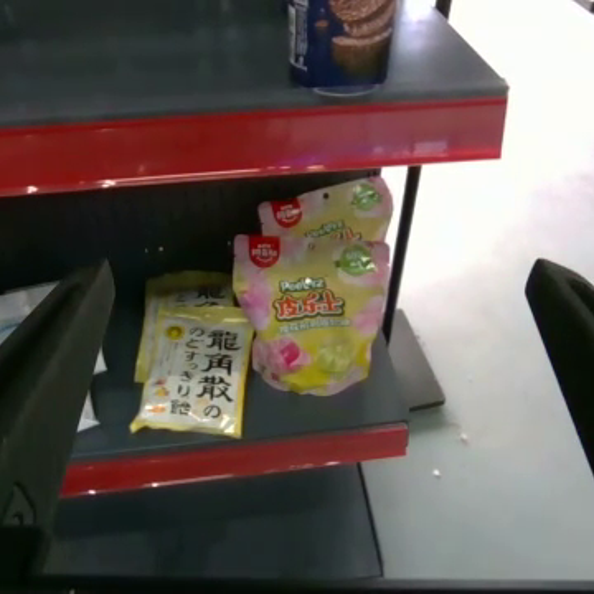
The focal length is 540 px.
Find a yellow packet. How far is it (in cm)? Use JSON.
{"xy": [198, 373], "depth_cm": 69.7}
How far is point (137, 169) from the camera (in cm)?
33.9
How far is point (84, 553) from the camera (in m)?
0.97
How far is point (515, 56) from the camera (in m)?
2.77
